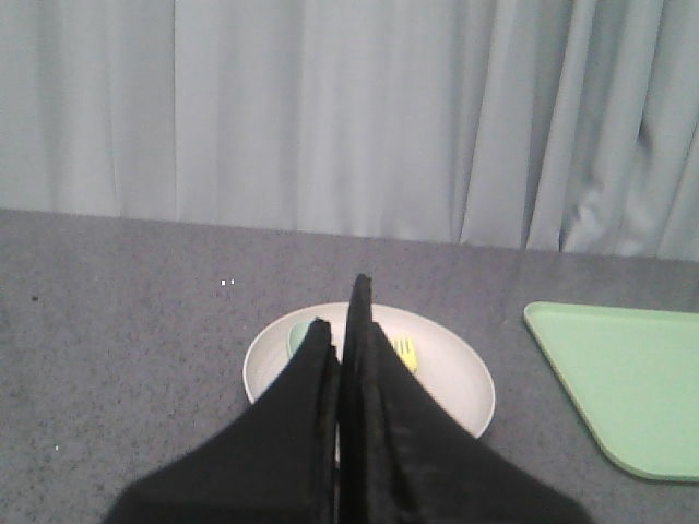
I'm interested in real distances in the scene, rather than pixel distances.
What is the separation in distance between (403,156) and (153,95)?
1.202ft

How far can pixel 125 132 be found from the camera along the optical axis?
30.50 inches

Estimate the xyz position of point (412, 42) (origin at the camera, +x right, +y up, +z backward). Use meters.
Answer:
(0.085, 0.269, -0.739)

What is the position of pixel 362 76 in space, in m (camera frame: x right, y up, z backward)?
(0.016, 0.226, -0.754)

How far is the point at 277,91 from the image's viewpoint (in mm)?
757

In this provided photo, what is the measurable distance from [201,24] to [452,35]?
1.111 ft

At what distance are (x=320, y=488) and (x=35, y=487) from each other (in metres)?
0.41

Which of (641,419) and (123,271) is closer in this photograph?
(641,419)

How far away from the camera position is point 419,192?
82.4 cm

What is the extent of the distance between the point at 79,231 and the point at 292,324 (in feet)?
1.32

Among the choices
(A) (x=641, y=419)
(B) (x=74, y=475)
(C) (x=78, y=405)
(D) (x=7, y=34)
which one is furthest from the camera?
(D) (x=7, y=34)

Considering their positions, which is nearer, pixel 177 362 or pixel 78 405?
pixel 78 405

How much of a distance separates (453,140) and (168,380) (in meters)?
0.52

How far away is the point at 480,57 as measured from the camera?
0.75 m

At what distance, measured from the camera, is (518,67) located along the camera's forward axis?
0.74 meters

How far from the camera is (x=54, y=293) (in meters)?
0.61

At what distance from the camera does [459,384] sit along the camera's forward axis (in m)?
0.51

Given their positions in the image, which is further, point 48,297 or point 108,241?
point 108,241

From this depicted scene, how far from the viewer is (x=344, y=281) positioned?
2.306 feet

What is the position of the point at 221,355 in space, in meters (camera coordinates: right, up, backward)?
(-0.130, -0.118, -0.539)

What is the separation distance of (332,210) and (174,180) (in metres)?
0.24

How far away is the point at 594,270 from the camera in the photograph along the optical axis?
0.81 m

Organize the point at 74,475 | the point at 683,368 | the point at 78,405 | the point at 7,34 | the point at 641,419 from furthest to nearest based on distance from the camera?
the point at 7,34, the point at 683,368, the point at 641,419, the point at 78,405, the point at 74,475
